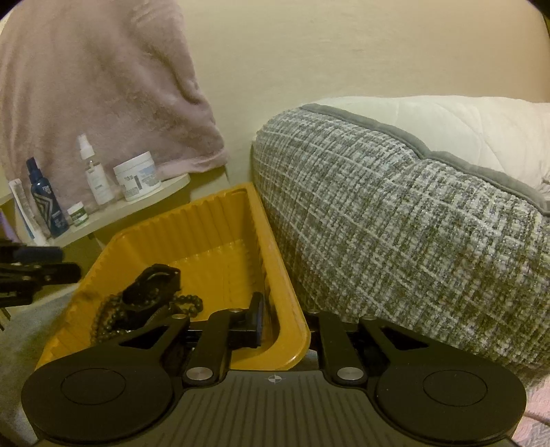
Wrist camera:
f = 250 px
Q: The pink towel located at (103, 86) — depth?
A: Roughly 28.9 centimetres.
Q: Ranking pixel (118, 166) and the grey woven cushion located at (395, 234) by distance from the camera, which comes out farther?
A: Pixel (118, 166).
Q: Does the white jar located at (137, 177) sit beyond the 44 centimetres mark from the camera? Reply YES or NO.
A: NO.
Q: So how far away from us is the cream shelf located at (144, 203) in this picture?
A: Roughly 31.8 centimetres.
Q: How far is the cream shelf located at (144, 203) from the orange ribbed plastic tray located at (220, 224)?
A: Roughly 11.2 centimetres.
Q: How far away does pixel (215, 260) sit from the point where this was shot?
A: Roughly 31.5 centimetres.
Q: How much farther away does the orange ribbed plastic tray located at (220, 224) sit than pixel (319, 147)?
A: Roughly 12.9 centimetres.
